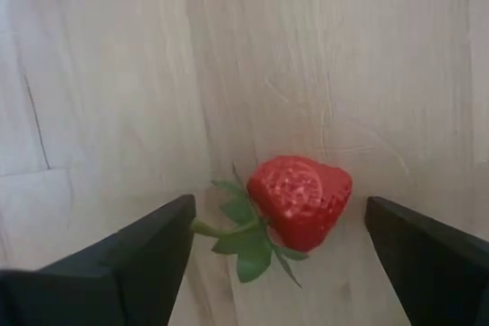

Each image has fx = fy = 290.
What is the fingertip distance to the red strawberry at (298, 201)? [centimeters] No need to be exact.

It's 2 centimetres.

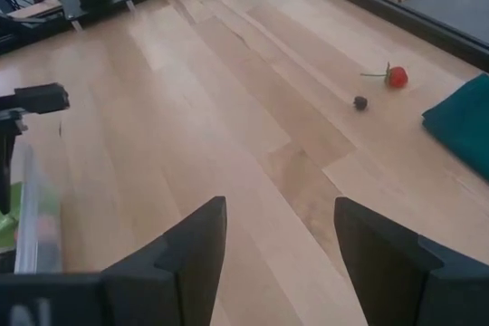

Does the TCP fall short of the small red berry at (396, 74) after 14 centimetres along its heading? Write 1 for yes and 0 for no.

1

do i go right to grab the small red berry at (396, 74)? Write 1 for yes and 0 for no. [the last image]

1

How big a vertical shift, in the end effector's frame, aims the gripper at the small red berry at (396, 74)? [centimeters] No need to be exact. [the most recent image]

A correction of 3 centimetres up.

